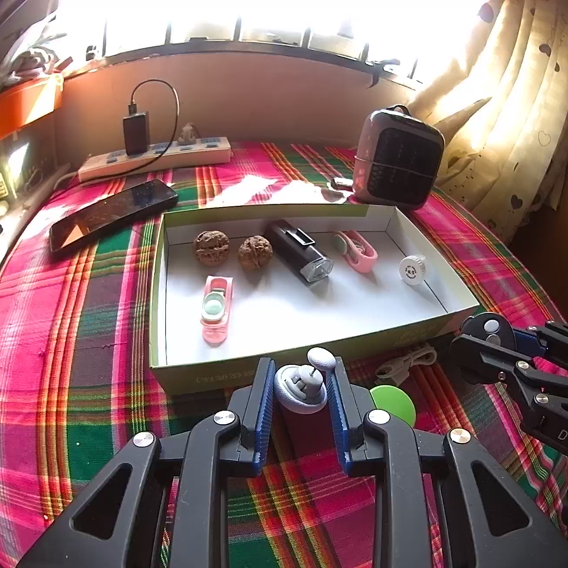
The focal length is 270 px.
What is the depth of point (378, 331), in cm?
15.2
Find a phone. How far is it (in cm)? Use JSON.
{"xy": [112, 214], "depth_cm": 23.0}
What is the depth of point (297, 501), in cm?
11.3
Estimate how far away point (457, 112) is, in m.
0.414
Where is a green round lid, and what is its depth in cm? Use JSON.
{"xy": [393, 404], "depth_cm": 13.1}
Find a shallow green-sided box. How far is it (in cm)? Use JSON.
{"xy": [195, 376], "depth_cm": 12.8}
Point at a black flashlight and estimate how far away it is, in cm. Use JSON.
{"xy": [299, 251], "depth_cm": 21.4}
